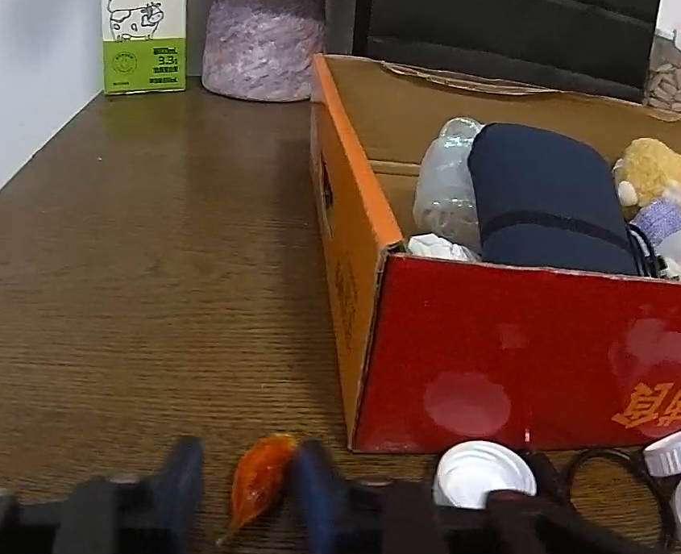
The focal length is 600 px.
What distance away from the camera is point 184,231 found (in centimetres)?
28.7

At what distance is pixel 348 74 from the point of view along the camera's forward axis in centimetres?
33.5

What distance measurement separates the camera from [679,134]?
0.366m

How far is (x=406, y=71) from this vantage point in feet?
1.102

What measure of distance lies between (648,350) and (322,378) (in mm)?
110

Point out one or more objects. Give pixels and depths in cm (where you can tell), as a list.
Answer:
- red cardboard box (581, 363): 16.2 cm
- navy pouch (548, 203): 23.0 cm
- small orange candy wrapper (259, 470): 16.0 cm
- black cable (597, 467)

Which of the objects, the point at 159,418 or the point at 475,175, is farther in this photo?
the point at 475,175

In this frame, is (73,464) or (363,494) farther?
(73,464)

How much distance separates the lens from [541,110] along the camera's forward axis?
1.166 ft

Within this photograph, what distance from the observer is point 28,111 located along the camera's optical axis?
579mm

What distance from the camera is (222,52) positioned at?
1.545ft

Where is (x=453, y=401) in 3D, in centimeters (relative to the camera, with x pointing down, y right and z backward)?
(3.5, 3.2, -16.6)

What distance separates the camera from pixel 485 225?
23.3cm

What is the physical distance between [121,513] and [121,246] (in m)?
0.199

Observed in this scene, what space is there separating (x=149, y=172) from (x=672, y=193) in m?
0.313

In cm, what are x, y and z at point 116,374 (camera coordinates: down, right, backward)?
(3.4, -7.7, -19.6)

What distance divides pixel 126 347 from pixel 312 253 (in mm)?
103

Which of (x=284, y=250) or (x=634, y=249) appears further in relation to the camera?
(x=284, y=250)
